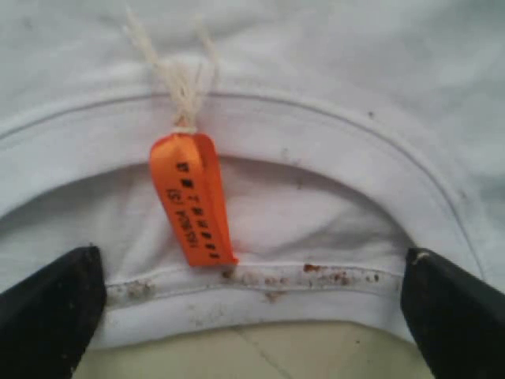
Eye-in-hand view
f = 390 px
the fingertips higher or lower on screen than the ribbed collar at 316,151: lower
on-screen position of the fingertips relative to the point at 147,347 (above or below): above
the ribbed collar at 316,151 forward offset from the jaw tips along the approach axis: 1.3 centimeters
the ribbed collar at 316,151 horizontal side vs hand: right
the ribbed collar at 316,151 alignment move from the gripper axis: right: 1.8 centimeters, up: 3.6 centimeters
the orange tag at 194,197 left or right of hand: left
